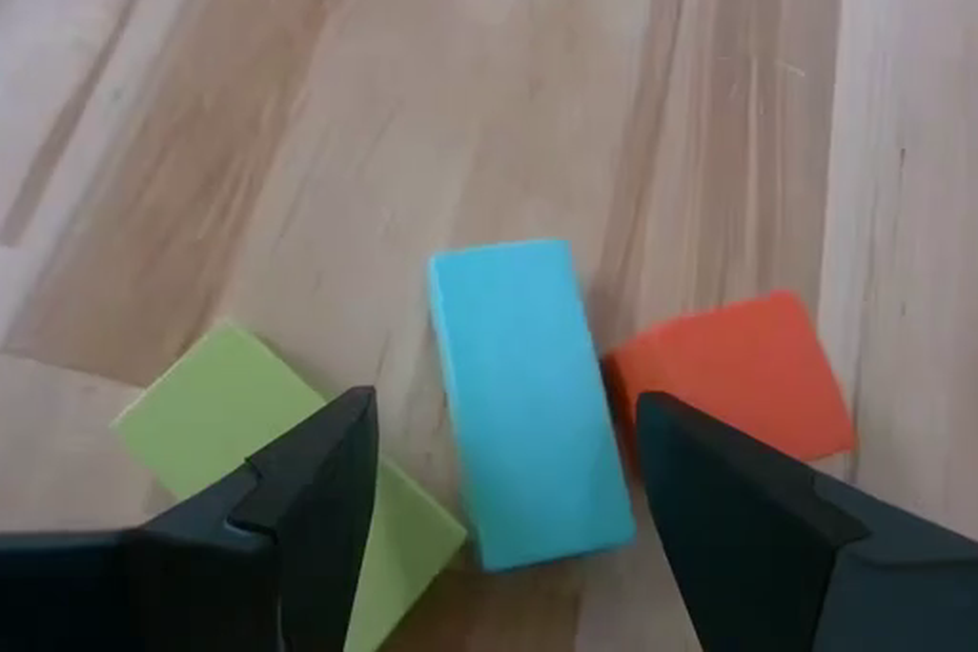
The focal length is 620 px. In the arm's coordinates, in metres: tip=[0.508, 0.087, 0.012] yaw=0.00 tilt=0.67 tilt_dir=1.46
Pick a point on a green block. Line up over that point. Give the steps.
Green block: at (227, 408)
Where the gripper would land: (520, 426)
Error right in the image ≈ -0.054 m
Error up in the image ≈ 0.003 m
Image right, in the arm's axes = (cos(yaw), sin(yaw)) = (cos(0.00), sin(0.00)) = (1.000, 0.000)
Image up, in the arm's axes = (-sin(yaw), cos(yaw)) = (0.000, 1.000)
Move = error right * image right + error up * image up = -0.054 * (1.000, 0.000) + 0.003 * (0.000, 1.000) = (-0.054, 0.003) m
New position = tip + move = (0.508, 0.087) + (-0.054, 0.003) = (0.454, 0.090) m
Distance to move = sqrt((-0.054)^2 + 0.003^2) = 0.054 m
Lined up already (within 0.02 m)? 0.054 >= 0.02, so no
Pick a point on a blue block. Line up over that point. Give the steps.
Blue block: at (527, 395)
Where the gripper would land: (520, 426)
Error right in the image ≈ 0.001 m
Error up in the image ≈ 0.006 m
Image right, in the arm's axes = (cos(yaw), sin(yaw)) = (cos(0.00), sin(0.00)) = (1.000, 0.000)
Image up, in the arm's axes = (-sin(yaw), cos(yaw)) = (0.000, 1.000)
Move = error right * image right + error up * image up = 0.001 * (1.000, 0.000) + 0.006 * (0.000, 1.000) = (0.001, 0.006) m
New position = tip + move = (0.508, 0.087) + (0.001, 0.006) = (0.509, 0.093) m
Distance to move = sqrt(0.001^2 + 0.006^2) = 0.006 m
Lined up already (within 0.02 m)? 0.006 < 0.02, so yes
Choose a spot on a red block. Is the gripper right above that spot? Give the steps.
Red block: at (733, 378)
Where the gripper would land: (520, 426)
Error right in the image ≈ 0.036 m
Error up in the image ≈ 0.007 m
Image right, in the arm's axes = (cos(yaw), sin(yaw)) = (cos(0.00), sin(0.00)) = (1.000, 0.000)
Image up, in the arm's axes = (-sin(yaw), cos(yaw)) = (0.000, 1.000)
Move = error right * image right + error up * image up = 0.036 * (1.000, 0.000) + 0.007 * (0.000, 1.000) = (0.036, 0.007) m
New position = tip + move = (0.508, 0.087) + (0.036, 0.007) = (0.544, 0.094) m
Distance to move = sqrt(0.036^2 + 0.007^2) = 0.037 m
Lined up (within 0.02 m)? 0.037 >= 0.02, so no
